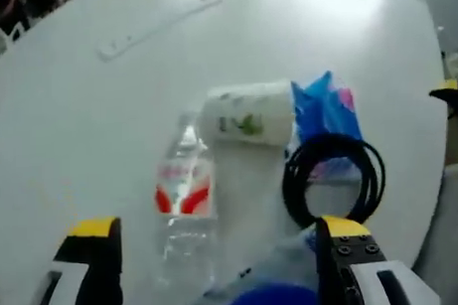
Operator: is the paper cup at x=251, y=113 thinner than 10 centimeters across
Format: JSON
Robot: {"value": true}
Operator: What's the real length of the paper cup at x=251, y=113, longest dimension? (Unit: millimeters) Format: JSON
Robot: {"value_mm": 87}
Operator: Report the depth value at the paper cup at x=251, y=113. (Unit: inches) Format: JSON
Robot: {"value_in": 7.3}
